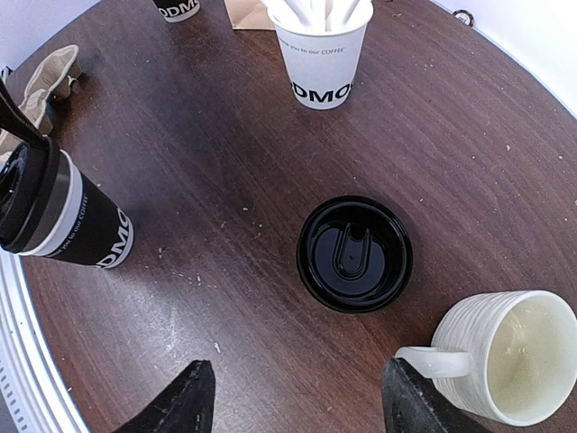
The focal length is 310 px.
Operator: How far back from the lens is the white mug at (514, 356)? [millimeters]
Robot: approx. 198mm
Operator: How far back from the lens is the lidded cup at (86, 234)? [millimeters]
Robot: approx. 196mm
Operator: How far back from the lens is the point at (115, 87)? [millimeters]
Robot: approx. 353mm
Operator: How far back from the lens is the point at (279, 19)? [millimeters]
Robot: approx. 209mm
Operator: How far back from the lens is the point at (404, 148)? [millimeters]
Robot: approx. 285mm
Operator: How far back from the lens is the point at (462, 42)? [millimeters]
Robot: approx. 336mm
